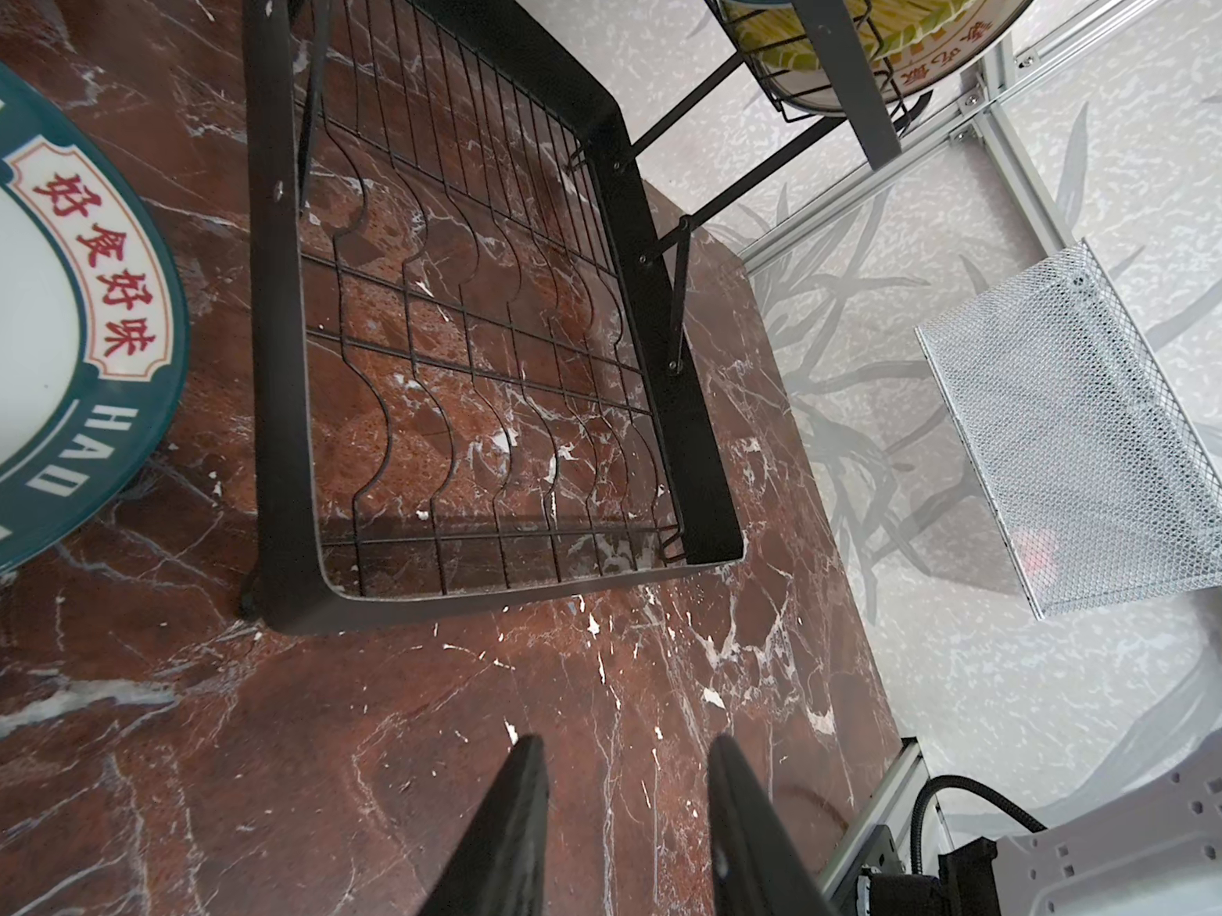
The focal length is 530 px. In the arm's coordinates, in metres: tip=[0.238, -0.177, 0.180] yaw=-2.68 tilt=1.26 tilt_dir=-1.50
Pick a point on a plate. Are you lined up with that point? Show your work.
Plate: at (36, 310)
Spot straight below the gripper: (269, 812)
Error right in the picture ≈ -0.125 m
Error up in the picture ≈ 0.131 m
Picture right, in the arm's axes = (cos(yaw), sin(yaw)) = (cos(-2.68), sin(-2.68)) = (-0.895, -0.445)
Picture up, in the arm's axes = (-sin(yaw), cos(yaw)) = (0.445, -0.895)
Move = error right × picture right + error up × picture up = -0.125 × (-0.895, -0.445) + 0.131 × (0.445, -0.895) = (0.170, -0.062) m
Goal = tip + move = (0.238, -0.177) + (0.170, -0.062) = (0.408, -0.239) m
Length of the move = √(0.170² + (-0.062)²) = 0.181 m
Lined up (within 0.02 m)? 0.181 ≥ 0.02, so no
